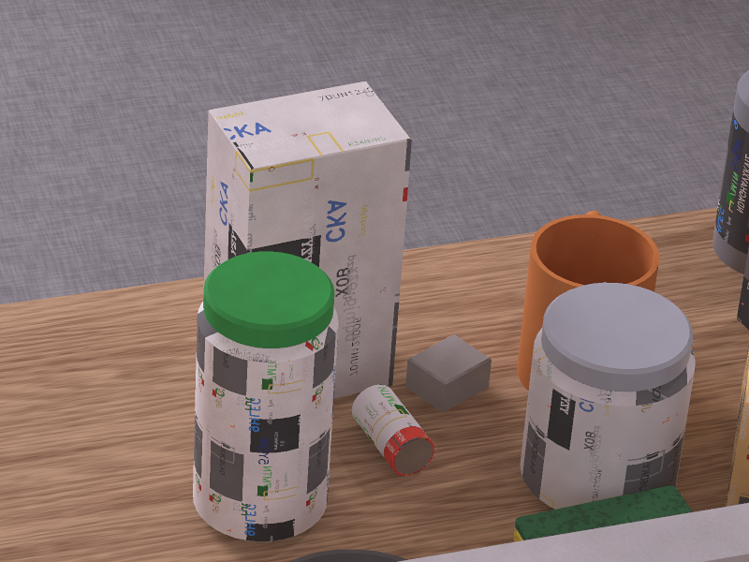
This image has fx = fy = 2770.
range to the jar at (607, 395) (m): 1.43
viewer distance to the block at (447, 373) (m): 1.55
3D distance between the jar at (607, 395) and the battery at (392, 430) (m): 0.13
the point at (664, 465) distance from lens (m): 1.47
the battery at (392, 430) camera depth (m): 1.50
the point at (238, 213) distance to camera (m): 1.47
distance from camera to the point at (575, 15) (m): 3.12
